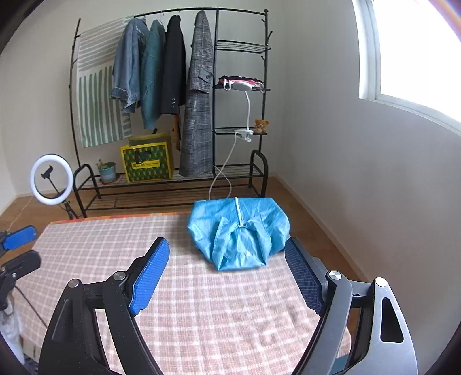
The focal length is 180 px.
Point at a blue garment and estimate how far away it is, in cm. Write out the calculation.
Position in the image: (239, 234)
Edges: (191, 237), (290, 230)
Size in pixels = sqrt((290 - 191)**2 + (237 - 230)**2) = 99 px
True size ~ 30.7 cm
Distance from the camera = focal length * true size / size in pixels = 180 * 30.7 / 99 = 55.8 cm
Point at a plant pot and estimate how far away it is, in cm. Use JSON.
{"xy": [107, 172], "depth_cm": 110.0}
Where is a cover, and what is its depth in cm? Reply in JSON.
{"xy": [216, 311], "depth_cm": 36.5}
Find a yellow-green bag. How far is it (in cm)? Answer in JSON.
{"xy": [147, 163], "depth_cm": 109.0}
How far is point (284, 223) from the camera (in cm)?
55.2
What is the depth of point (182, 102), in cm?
88.7
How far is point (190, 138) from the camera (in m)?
0.94
